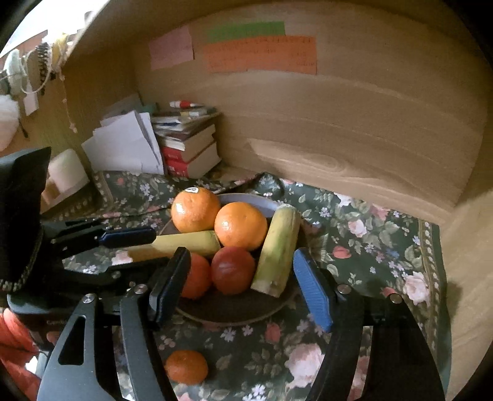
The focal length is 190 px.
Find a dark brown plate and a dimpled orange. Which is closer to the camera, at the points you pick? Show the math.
Dark brown plate: pixel (249, 307), depth ≈ 17.2 cm
Dimpled orange: pixel (240, 224), depth ≈ 20.7 cm
Comparison: 17.2 < 20.7
Closer: dark brown plate
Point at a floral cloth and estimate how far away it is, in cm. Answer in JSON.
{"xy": [382, 251], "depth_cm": 22.1}
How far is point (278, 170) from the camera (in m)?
0.364
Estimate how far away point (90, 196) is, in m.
0.331
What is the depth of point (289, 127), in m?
0.302
